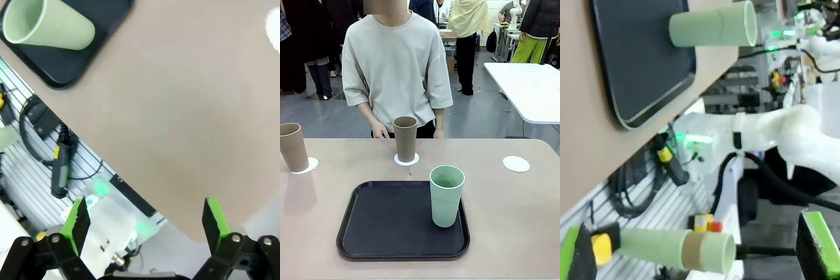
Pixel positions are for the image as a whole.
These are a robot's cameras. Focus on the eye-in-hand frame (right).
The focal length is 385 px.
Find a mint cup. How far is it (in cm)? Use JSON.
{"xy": [712, 26], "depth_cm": 69.9}
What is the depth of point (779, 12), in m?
2.31
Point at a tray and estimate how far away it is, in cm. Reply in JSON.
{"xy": [638, 43], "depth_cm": 64.5}
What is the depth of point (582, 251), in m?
0.12
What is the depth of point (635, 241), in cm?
78.5
